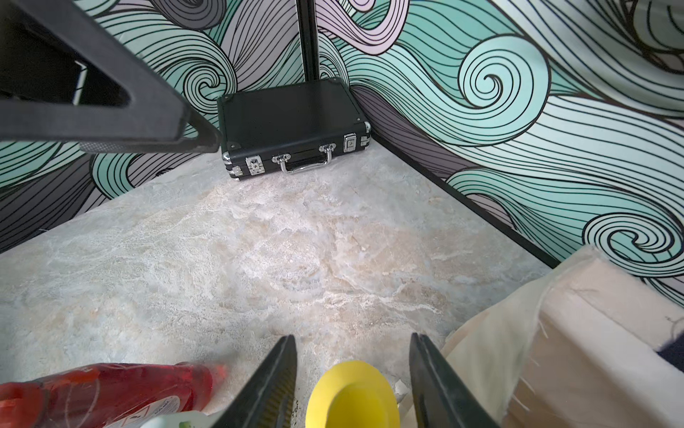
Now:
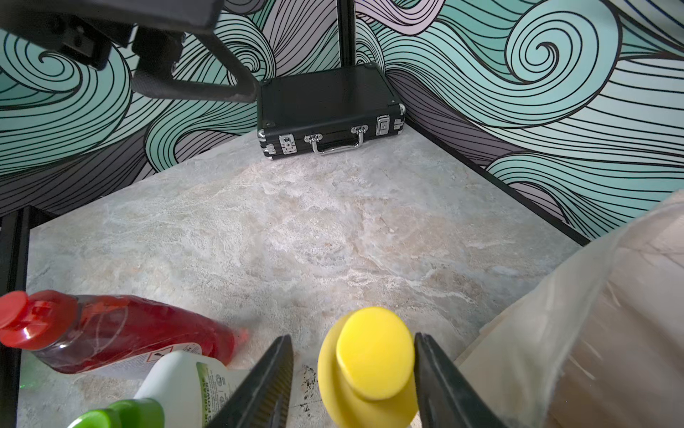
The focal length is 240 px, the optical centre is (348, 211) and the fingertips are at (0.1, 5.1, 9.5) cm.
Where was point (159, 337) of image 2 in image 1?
[135, 401]
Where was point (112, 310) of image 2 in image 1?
[81, 386]
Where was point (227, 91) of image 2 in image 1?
[188, 144]
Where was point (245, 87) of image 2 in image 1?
[207, 139]
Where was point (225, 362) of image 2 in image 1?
[205, 403]
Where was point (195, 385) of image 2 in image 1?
out of view
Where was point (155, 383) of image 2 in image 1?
out of view
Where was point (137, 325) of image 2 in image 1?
[110, 396]
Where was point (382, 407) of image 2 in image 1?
out of view
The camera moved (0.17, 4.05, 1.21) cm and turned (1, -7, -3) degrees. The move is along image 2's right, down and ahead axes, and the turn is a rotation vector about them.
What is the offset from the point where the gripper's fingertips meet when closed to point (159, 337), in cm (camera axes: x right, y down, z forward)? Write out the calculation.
Match in image 1: (135, 401)
Lens distortion: small, but non-square pixels can throw off triangulation
Depth ~ 19.7 cm
Right of the camera ~ -15.6 cm
Down from the camera ~ 9.6 cm
Offset = (right, down, depth) - fingertips = (-15.6, 9.6, 19.7) - (0.1, 5.1, 9.5) = (-15.7, 4.5, 10.2) cm
Would closing now pinch that exact spot? no
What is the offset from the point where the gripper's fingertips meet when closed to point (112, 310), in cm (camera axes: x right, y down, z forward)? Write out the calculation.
Match in image 1: (81, 386)
Lens distortion: small, but non-square pixels can throw off triangulation
Depth ~ 17.0 cm
Right of the camera ~ -16.7 cm
Down from the camera ~ 6.5 cm
Offset = (right, down, depth) - fingertips = (-16.7, 6.5, 17.0) - (0.1, 5.1, 9.5) = (-16.8, 1.4, 7.5) cm
Would closing now pinch that exact spot? no
